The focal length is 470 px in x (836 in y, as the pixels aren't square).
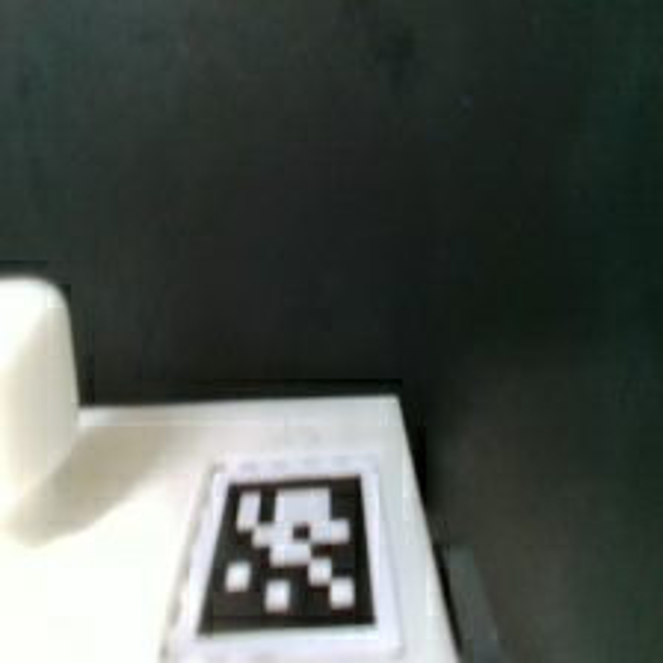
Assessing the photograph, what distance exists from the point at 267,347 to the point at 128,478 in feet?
0.091

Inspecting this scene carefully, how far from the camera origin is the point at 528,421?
0.297 feet

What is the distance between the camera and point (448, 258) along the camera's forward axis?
8.6 cm

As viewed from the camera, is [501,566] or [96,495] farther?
[501,566]

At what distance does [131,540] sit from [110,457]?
0.015 metres

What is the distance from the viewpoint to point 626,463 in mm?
91

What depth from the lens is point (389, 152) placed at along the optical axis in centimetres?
8.4

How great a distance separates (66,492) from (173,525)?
1.9cm

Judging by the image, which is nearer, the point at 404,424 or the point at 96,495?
the point at 96,495

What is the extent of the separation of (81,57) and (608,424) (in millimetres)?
104

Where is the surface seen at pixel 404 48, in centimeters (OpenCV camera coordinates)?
(1.2, -2.7, 8.1)

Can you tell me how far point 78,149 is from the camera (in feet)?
0.280

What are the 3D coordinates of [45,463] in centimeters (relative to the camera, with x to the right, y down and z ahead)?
(-4.2, 1.1, 6.7)

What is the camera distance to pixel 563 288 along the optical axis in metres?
0.087

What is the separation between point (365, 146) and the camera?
8.4 centimetres

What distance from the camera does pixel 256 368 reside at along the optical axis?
0.091 meters

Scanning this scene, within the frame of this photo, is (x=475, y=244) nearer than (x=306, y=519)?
No

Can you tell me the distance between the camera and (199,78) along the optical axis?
83 millimetres

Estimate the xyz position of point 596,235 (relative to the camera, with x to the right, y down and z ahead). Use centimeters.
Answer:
(4.7, -0.9, 8.5)

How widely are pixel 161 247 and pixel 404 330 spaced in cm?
4.6
